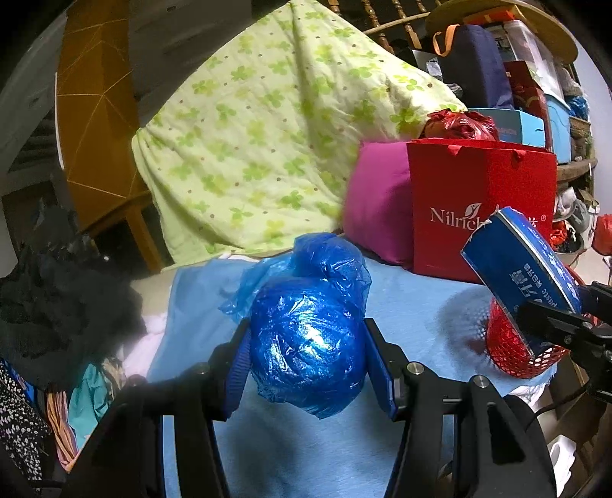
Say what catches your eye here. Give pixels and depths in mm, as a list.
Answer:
- knotted blue plastic bag (308,337): 88 mm
- light blue cloth (413,306): 463 mm

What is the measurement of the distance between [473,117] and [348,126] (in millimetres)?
487

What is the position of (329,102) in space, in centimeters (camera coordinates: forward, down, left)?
(76.4, -62.7, -9.7)

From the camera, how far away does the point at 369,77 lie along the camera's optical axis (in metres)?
0.62

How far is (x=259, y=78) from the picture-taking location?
87.2 cm

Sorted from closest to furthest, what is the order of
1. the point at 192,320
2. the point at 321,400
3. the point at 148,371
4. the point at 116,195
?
the point at 321,400
the point at 148,371
the point at 192,320
the point at 116,195

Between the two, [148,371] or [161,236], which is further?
[161,236]

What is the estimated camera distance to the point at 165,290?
30.66 inches

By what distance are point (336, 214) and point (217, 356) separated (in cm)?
99.8

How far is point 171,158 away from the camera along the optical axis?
3.049 feet

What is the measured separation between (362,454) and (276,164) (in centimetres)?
110.2

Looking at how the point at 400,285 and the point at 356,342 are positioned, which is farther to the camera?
the point at 400,285

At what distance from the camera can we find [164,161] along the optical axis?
91.5 centimetres

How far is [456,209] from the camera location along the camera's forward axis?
388 millimetres

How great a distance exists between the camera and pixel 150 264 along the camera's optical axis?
0.94m

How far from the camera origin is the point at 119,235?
855 mm

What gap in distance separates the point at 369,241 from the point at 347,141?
0.45 meters

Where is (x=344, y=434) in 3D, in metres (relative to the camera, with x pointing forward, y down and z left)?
(0.271, 0.248, -0.057)
